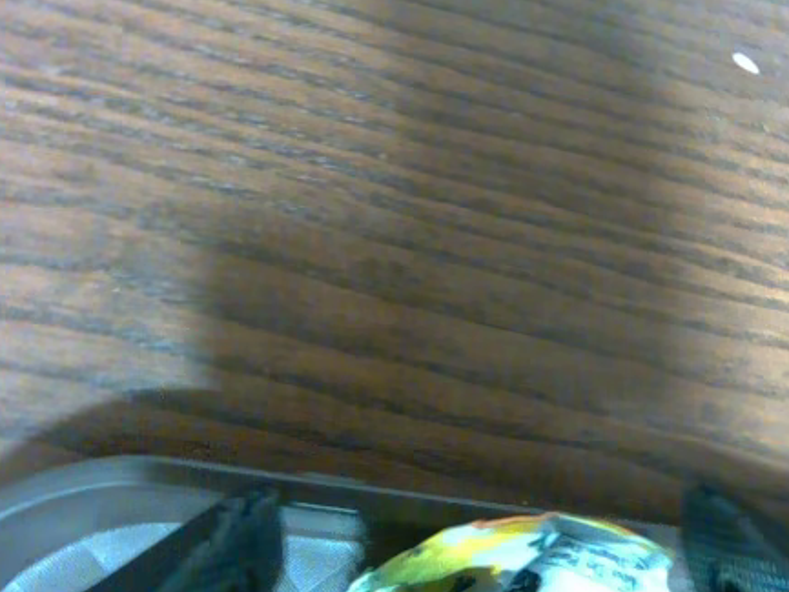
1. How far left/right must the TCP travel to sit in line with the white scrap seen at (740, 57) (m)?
0.065 m to the right
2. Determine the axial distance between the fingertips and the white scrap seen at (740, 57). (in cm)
~8.3 cm
